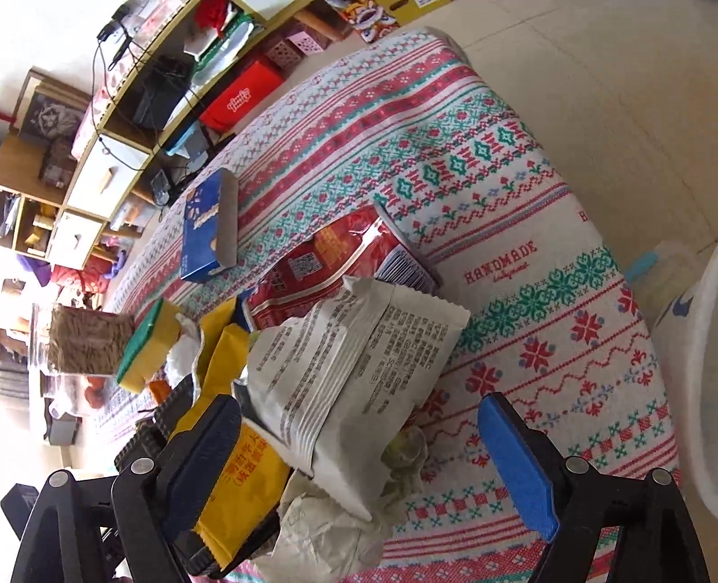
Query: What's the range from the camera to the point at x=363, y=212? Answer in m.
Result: 0.149 m.
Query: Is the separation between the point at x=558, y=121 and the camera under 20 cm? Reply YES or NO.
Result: NO.
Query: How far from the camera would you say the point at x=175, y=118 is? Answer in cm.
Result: 77.8 cm.
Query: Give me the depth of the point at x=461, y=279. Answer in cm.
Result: 16.6 cm.
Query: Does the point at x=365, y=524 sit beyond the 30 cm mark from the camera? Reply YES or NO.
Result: NO.
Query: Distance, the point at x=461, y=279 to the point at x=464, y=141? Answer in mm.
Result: 90 mm.
